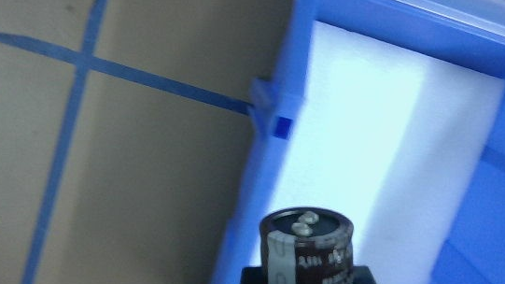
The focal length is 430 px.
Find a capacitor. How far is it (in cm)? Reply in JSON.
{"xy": [306, 259], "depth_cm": 13.0}
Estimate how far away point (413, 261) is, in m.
0.383
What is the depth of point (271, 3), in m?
0.325
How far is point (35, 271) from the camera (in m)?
0.355
